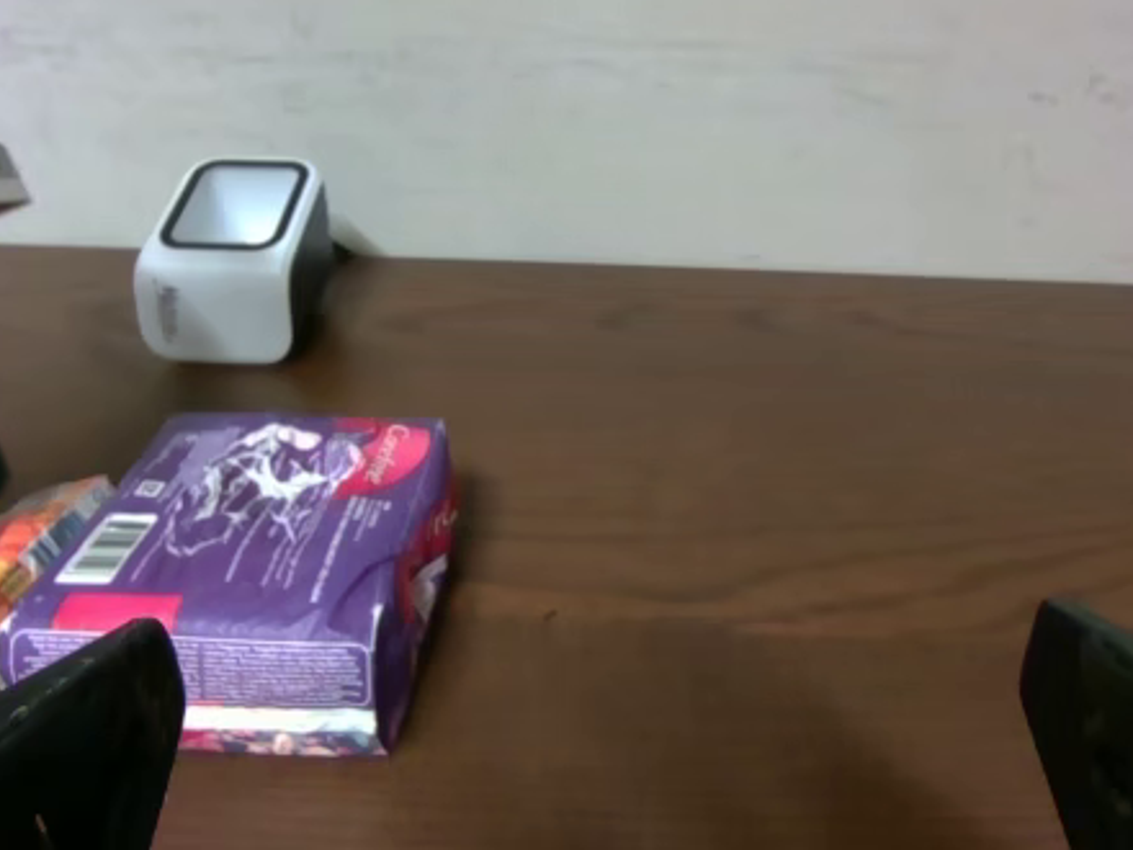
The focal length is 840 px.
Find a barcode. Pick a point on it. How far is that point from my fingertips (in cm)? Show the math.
Where the fingertips would meet: at (585, 690), depth ~ 9.5 cm
Barcode: at (99, 557), depth ~ 26.3 cm
Ahead = object depth - fingertip depth = 26.3 - 9.5 = 16.8 cm
Right of the fingertips ~ -15.4 cm
Down from the fingertips ~ 2.0 cm
Distance = sqrt(ahead**2 + right**2 + down**2) = sqrt(16.8**2 + (-15.4)**2 + 2.0**2) = 22.9 cm
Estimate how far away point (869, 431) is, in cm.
43.3
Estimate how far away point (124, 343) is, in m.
0.500
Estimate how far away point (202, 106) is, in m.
0.561
